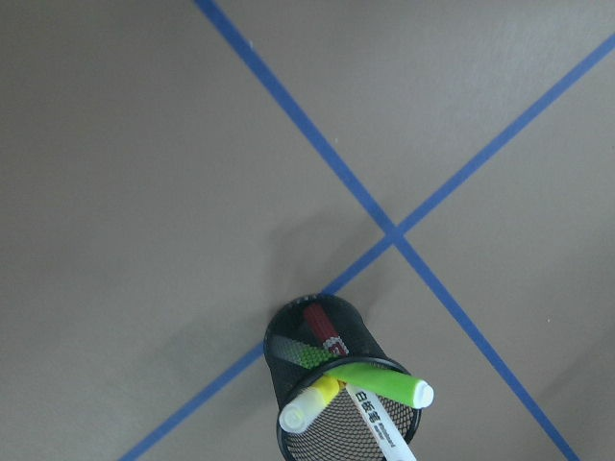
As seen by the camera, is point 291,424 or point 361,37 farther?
point 361,37

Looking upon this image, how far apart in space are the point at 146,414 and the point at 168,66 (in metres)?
0.227

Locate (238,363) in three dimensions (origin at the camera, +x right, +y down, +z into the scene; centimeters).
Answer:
(-4.8, 9.1, 31.0)

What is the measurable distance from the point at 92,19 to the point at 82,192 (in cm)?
9.3

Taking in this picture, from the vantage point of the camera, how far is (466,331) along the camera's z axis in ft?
1.147

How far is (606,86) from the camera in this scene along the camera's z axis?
1.038 feet

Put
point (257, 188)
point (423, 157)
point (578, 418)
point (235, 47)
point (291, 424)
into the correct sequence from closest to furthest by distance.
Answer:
1. point (291, 424)
2. point (235, 47)
3. point (257, 188)
4. point (423, 157)
5. point (578, 418)

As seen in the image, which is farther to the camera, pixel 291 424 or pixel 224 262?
pixel 224 262

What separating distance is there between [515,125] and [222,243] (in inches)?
8.48

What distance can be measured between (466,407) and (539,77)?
0.263m

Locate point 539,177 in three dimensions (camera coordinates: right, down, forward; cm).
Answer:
(16.9, -4.0, 32.5)

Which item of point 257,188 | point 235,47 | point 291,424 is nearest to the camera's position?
point 291,424

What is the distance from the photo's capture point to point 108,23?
0.769 feet

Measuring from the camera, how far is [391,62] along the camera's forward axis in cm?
27.5

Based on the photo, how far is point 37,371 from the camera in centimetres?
28.0

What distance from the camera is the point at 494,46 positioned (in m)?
0.288

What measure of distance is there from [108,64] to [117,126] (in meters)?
0.032

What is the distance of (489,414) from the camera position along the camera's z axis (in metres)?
0.381

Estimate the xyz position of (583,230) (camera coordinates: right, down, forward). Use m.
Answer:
(0.216, -0.002, 0.349)

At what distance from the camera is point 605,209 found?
0.348 m

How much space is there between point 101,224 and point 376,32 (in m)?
0.200

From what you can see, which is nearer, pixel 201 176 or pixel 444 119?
pixel 201 176

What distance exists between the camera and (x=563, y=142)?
12.66 inches
